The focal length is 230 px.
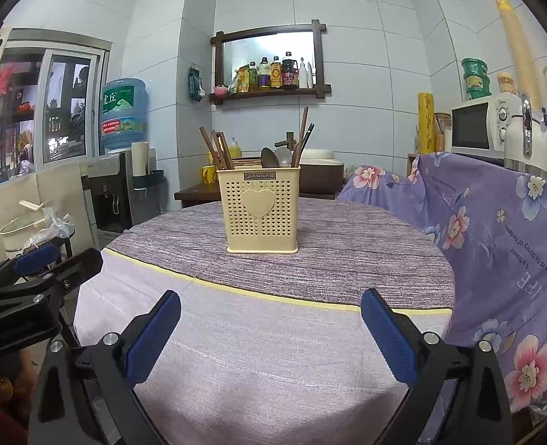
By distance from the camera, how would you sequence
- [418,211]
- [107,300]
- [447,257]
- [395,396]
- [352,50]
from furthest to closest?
[352,50]
[418,211]
[447,257]
[107,300]
[395,396]

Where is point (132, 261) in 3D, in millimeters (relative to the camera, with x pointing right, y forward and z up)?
(-278, 378, -75)

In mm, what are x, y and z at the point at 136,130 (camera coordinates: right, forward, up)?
(-719, 961, 489)

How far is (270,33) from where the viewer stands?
109.1 cm

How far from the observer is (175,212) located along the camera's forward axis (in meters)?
0.692

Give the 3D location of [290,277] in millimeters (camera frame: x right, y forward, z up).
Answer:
(26, 333, -82)

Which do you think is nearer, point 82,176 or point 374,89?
point 82,176

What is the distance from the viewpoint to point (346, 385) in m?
0.151

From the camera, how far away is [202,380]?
160 millimetres

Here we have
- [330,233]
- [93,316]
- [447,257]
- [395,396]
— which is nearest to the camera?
[395,396]

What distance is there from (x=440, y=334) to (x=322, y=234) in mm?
337

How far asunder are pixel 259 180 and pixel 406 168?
4.053 ft

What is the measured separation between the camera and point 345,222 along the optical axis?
55.4 cm

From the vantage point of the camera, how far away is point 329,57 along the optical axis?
1096 millimetres

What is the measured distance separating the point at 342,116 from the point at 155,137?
109.3cm

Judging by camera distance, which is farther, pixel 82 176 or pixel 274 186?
pixel 82 176

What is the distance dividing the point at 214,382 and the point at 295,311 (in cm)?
13.1

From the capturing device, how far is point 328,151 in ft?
2.939

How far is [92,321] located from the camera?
207mm

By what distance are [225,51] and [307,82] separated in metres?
0.646

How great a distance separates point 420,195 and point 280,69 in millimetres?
1027

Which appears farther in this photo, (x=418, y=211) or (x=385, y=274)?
(x=418, y=211)

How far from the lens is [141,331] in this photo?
0.069m
